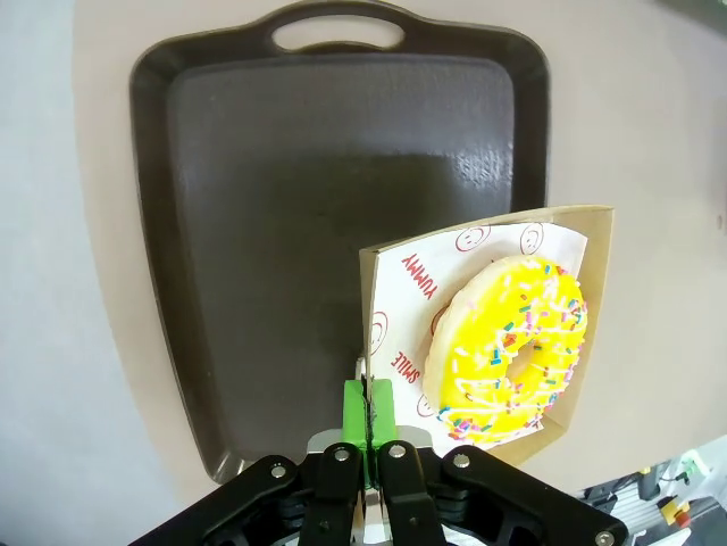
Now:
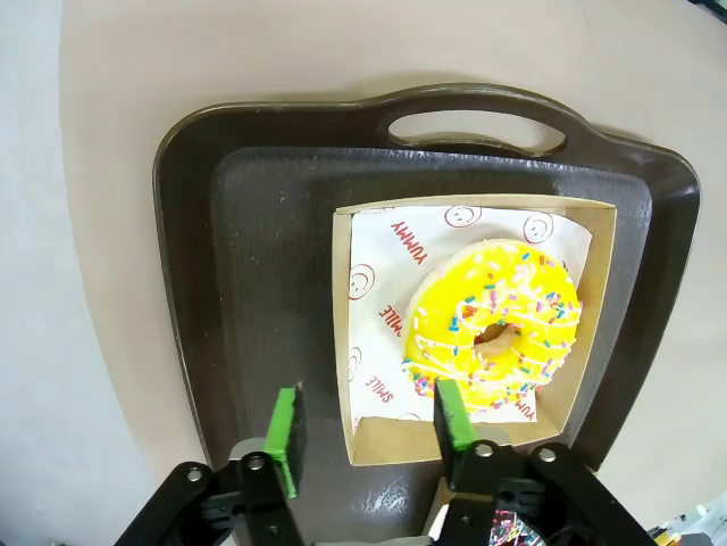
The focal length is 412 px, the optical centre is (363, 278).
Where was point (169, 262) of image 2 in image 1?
[134, 141]
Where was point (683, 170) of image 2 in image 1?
[525, 44]
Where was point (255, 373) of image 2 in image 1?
[196, 240]
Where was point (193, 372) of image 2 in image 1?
[148, 231]
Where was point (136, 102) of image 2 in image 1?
[120, 51]
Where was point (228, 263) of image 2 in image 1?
[177, 150]
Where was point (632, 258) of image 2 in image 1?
[502, 128]
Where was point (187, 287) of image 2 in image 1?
[146, 163]
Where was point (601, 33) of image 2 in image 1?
out of view
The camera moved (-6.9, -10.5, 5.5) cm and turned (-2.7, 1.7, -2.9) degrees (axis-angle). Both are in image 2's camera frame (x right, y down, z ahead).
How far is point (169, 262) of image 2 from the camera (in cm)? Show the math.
In image 1: (134, 141)
Lens distortion: too large to triangulate
Depth by eye ≈ 17.7 cm
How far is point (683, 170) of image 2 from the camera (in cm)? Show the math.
In image 1: (525, 44)
Lens distortion: too large to triangulate
Depth by eye ≈ 17.4 cm
